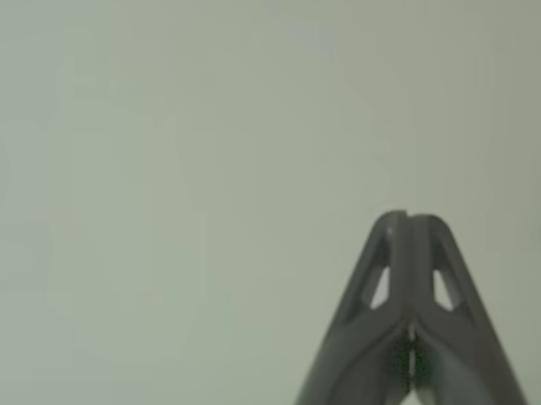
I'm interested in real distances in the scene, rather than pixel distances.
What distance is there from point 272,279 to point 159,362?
0.674 ft

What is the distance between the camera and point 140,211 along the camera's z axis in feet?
2.400

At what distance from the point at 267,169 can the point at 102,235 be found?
0.210 meters

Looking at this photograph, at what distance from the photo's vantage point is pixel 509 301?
75.9 centimetres

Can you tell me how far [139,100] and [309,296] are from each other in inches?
12.30

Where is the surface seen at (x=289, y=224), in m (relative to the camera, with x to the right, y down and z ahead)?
(0.025, 0.027, 0.729)

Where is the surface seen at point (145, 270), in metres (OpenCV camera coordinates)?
(-0.145, 0.082, 0.777)

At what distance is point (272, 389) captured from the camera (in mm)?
867

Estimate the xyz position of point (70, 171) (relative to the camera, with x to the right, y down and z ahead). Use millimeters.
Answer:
(-212, -34, 710)

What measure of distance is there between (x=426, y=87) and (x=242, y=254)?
0.978 feet

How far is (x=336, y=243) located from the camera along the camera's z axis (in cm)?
73.7

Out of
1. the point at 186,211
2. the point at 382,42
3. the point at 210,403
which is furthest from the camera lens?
the point at 210,403

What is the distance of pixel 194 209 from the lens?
727 millimetres

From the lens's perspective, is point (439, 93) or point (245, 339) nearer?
point (439, 93)

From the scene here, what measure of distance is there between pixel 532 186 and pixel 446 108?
0.148m

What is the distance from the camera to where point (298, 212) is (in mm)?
719

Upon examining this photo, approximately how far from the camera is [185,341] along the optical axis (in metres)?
0.834

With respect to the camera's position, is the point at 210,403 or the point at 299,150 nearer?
the point at 299,150

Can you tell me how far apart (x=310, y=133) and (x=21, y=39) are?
29.5 centimetres

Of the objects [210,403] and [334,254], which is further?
[210,403]

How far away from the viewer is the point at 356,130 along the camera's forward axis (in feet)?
2.160

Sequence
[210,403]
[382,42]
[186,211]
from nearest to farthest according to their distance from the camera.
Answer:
[382,42] < [186,211] < [210,403]

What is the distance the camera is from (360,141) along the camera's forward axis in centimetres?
66.6
